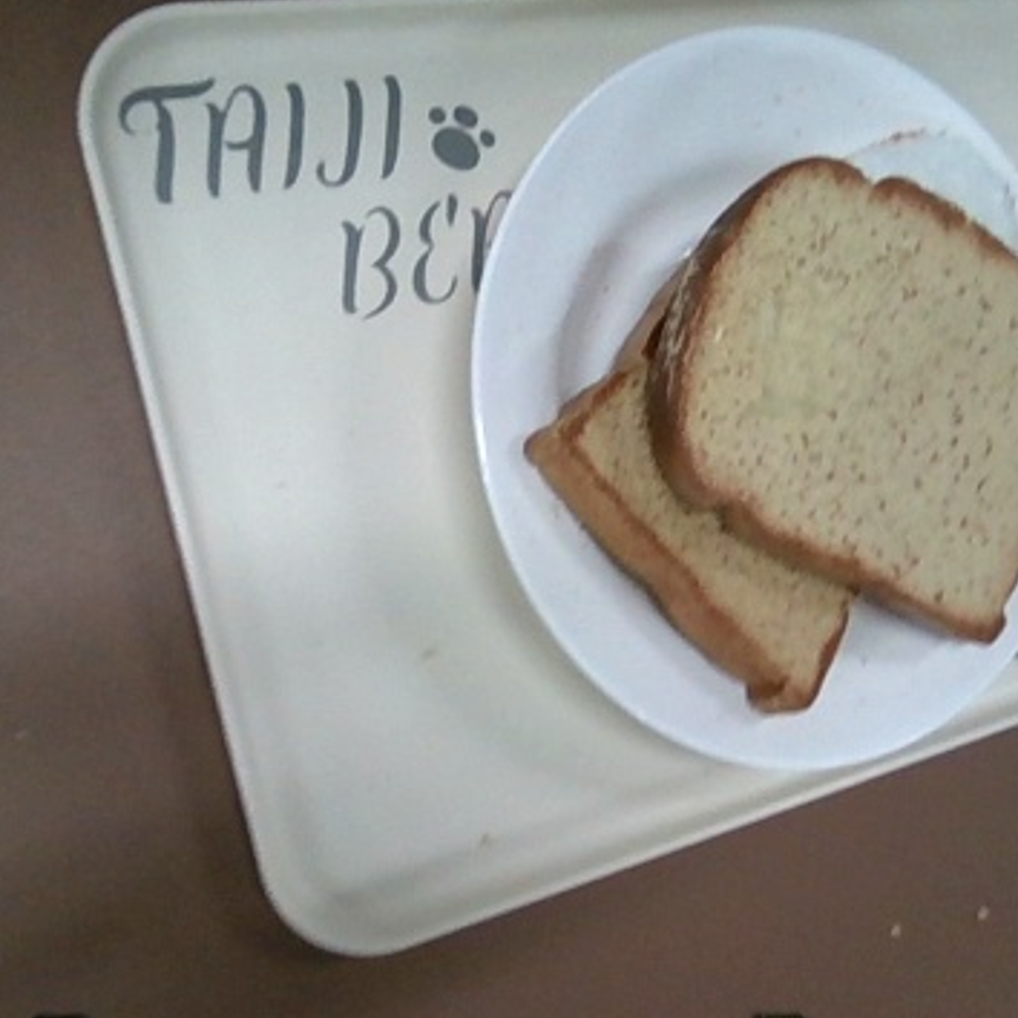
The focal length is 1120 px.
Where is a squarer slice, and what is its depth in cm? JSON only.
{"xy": [688, 530], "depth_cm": 32.2}
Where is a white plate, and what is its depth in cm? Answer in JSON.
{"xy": [573, 289], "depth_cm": 32.9}
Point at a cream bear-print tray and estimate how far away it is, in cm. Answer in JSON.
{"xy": [340, 636], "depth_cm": 32.4}
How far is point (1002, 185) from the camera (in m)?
0.37
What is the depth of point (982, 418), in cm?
33.0
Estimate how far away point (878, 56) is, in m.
0.34
